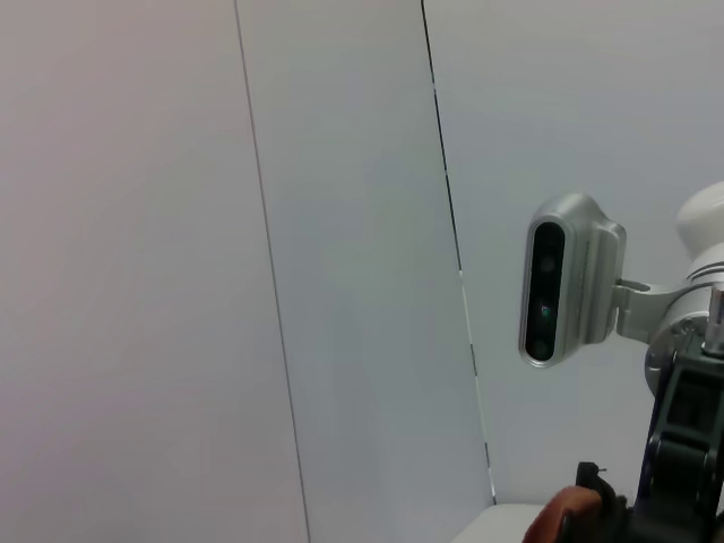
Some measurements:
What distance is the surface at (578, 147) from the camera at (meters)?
Approx. 0.831 meters.
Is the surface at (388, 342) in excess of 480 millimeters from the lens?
Yep.
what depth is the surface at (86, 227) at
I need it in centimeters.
Approx. 45.3 centimeters.
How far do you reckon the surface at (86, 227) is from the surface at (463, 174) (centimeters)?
Approx. 56.5 centimeters.
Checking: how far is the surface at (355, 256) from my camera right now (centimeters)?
Approx. 73.4 centimeters.
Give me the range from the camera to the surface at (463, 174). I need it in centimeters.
Approx. 90.8 centimeters.
